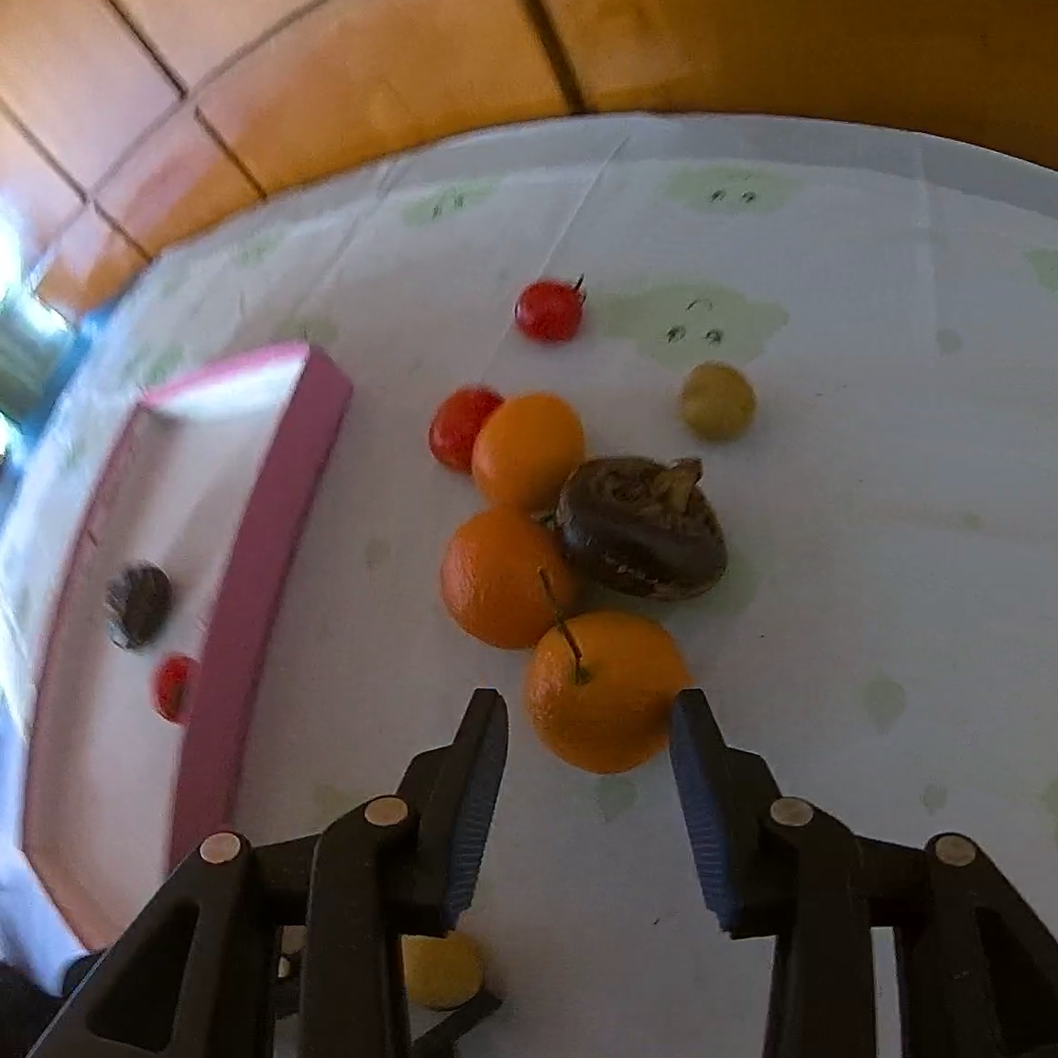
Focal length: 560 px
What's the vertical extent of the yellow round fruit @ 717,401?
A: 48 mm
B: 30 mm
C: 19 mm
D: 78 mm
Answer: C: 19 mm
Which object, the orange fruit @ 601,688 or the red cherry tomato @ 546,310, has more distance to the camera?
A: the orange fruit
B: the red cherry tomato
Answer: B: the red cherry tomato
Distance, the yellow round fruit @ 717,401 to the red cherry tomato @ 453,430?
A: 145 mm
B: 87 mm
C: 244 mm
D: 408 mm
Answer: B: 87 mm
